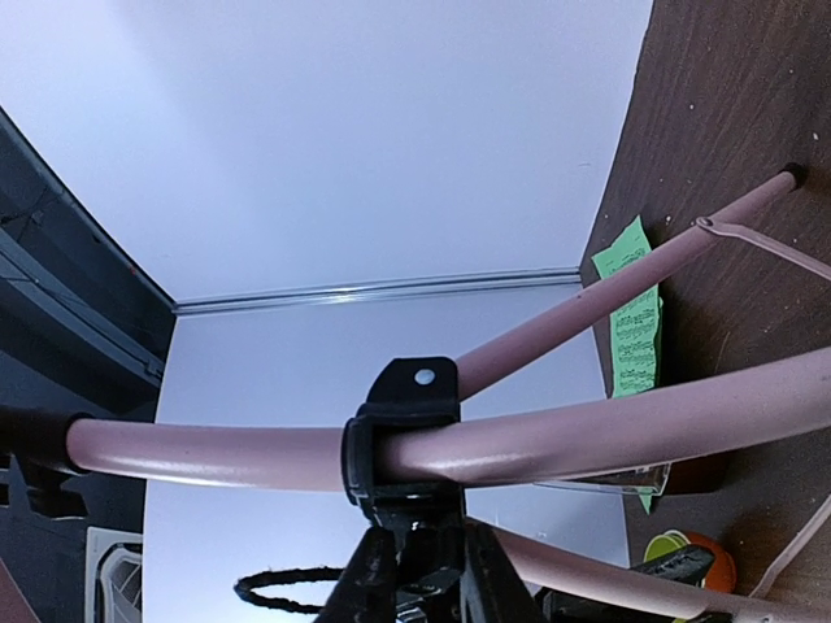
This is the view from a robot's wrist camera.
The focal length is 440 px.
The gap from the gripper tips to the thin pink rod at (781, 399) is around 0.09 meters.
